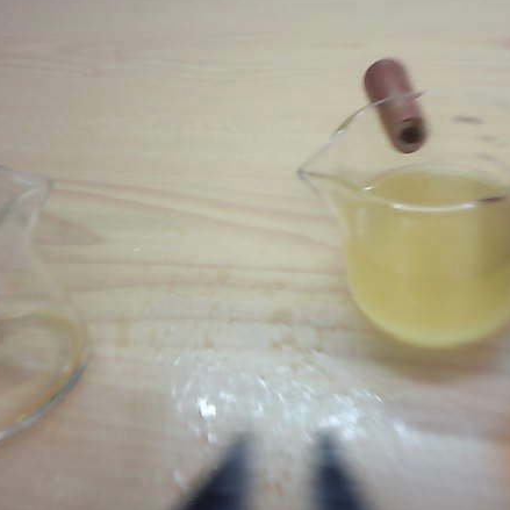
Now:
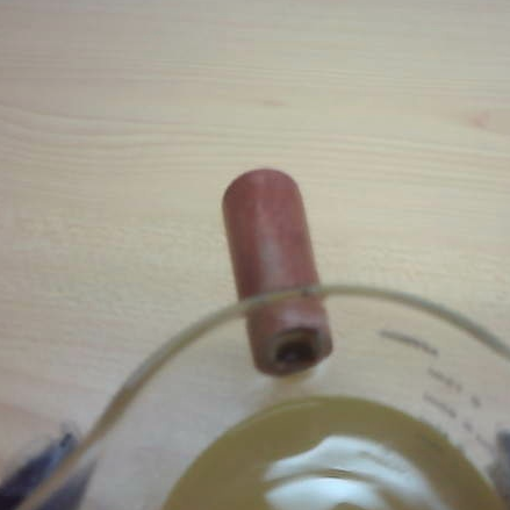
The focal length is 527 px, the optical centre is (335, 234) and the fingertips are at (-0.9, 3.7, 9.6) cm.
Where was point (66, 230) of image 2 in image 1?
[235, 126]
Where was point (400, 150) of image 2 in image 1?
[449, 67]
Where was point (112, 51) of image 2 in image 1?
[233, 21]
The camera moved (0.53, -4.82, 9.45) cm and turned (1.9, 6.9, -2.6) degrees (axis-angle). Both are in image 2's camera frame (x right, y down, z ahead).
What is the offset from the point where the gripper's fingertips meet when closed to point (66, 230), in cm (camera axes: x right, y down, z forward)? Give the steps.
Same point in image 1: (235, 126)
Lens distortion: small
With the camera's turn undone = (235, 126) rotated by (-1.9, -6.9, 2.6) degrees = (173, 135)
Disparity in x = 173 - 66 = 107 px
Pixels from centre = 173 - 335 = -162 px
Depth = (focal length * move right - pixels from centre * move ahead) / disparity = (527 * 0.53 - (-162) * 9.45) / 107 = (279.31 - (-1530.9)) / 107 = 1810.21 / 107 = 16.9 cm
Right of the camera = (x - centre x) * depth / focal length = (66 - 335) * 16.9 / 527 = -8.6 cm
Down from the camera = (y - centre y) * depth / focal length = (230 - 234) * 16.9 / 527 = -0.1 cm
From the fingertips = (right, down, depth) - fingertips = (-8.6, -0.1, 16.9) - (-0.9, 3.7, 9.6) = (-7.7, -3.8, 7.3) cm
Between the fingers? no
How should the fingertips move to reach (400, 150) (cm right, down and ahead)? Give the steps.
Same point in image 1: (449, 67)
Lens distortion: small
With the camera's turn undone = (449, 67) rotated by (-1.9, -6.9, 2.6) degrees = (390, 93)
Disparity in y = 93 - 150 = -57 px
Pixels from centre = 93 - 234 = -141 px
Depth = (focal length * move down - pixels from centre * move ahead) / disparity = (527 * (-4.82) - (-141) * 9.45) / (-57) = (-2540.14 - (-1332.45)) / (-57) = -1207.69 / (-57) = 21.2 cm
Right of the camera = (x - centre x) * depth / focal length = (400 - 335) * 21.2 / 527 = 2.6 cm
Down from the camera = (y - centre y) * depth / focal length = (150 - 234) * 21.2 / 527 = -3.4 cm
From the fingertips = (right, down, depth) - fingertips = (2.6, -3.4, 21.2) - (-0.9, 3.7, 9.6) = (3.5, -7.1, 11.6) cm
Between the fingers? no
